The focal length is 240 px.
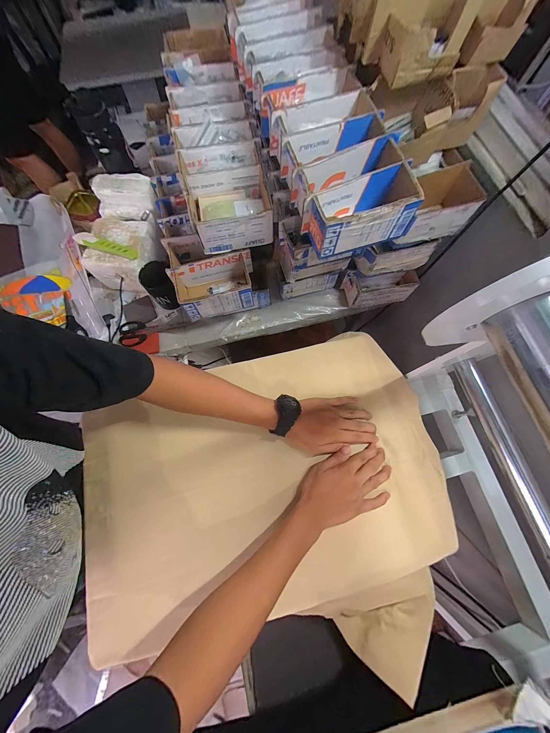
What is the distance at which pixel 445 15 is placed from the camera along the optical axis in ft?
1.19

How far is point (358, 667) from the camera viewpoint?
0.40 metres

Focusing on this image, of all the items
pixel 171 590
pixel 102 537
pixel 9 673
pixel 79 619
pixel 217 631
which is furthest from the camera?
pixel 79 619

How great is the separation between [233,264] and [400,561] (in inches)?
24.80

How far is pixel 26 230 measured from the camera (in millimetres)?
700

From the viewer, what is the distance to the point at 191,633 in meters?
0.27

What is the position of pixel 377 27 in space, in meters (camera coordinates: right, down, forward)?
(0.152, -0.504, 0.358)

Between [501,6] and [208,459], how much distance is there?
0.88 meters

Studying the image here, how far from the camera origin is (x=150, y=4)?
3.566 feet

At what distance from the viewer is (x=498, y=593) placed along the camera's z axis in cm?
68.4

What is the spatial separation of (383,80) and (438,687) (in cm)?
92.8

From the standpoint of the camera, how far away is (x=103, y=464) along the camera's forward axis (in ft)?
1.42

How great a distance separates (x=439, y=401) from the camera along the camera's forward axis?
22.22 inches

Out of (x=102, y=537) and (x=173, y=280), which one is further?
(x=173, y=280)

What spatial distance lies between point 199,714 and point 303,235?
656 mm

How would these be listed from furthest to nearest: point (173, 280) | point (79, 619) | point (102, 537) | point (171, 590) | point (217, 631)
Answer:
point (79, 619) > point (173, 280) > point (102, 537) > point (171, 590) > point (217, 631)

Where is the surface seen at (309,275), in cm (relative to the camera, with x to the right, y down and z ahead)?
(8.4, -22.2, 58.9)

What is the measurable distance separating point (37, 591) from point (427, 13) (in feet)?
2.84

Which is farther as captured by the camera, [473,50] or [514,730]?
[473,50]

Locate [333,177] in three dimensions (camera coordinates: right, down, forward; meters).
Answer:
(0.098, -0.320, 0.409)

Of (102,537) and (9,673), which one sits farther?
(102,537)

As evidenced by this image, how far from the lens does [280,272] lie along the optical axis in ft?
2.08

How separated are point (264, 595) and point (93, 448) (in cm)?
37.3
